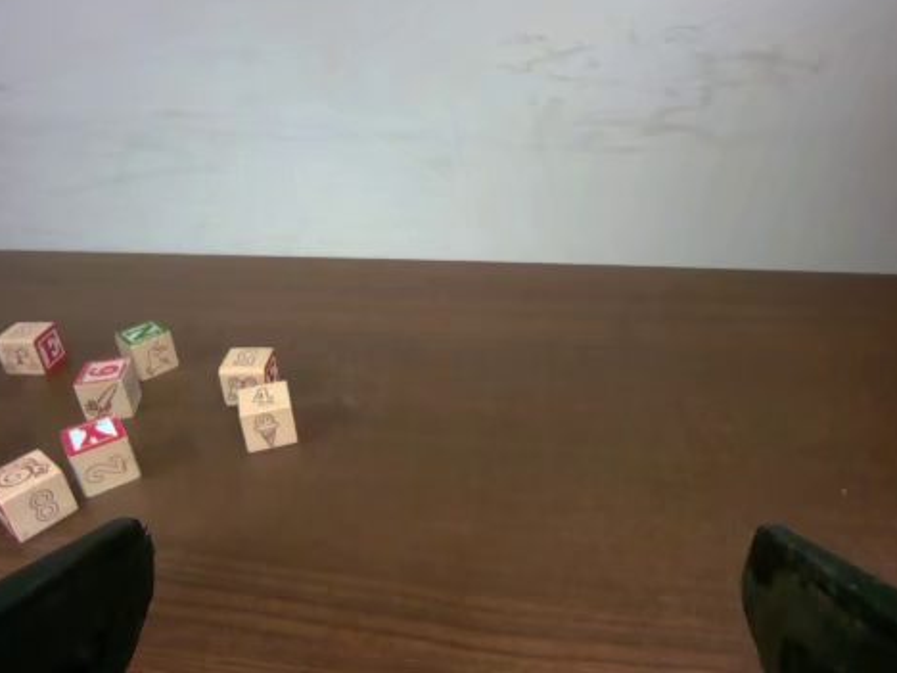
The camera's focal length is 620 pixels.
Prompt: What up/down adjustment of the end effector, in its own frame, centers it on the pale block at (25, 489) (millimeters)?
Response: Move 138 mm down.

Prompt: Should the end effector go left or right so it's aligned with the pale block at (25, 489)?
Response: For the pale block at (25, 489), it's left.

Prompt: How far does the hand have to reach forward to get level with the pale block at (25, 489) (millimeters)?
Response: 180 mm ahead.

